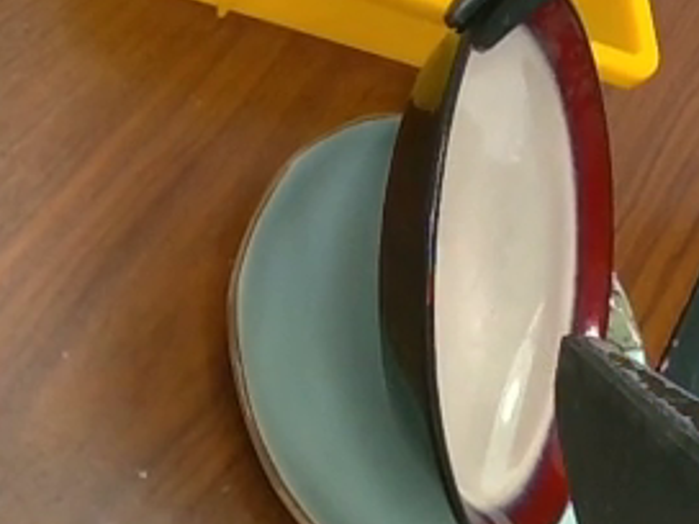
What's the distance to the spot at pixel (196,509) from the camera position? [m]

0.338 m

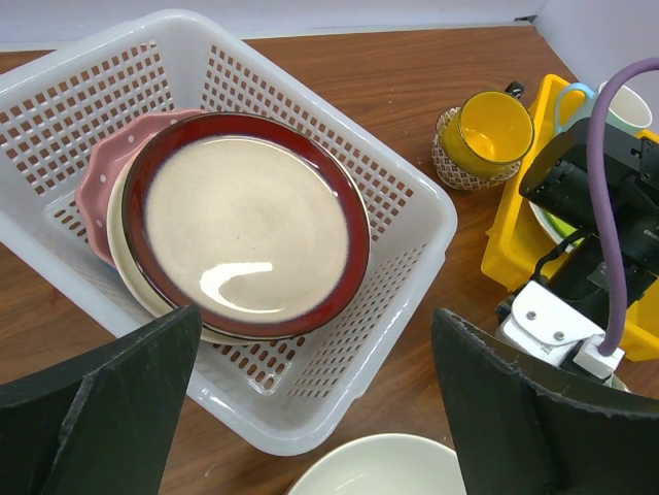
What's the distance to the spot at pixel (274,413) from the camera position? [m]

0.299 m

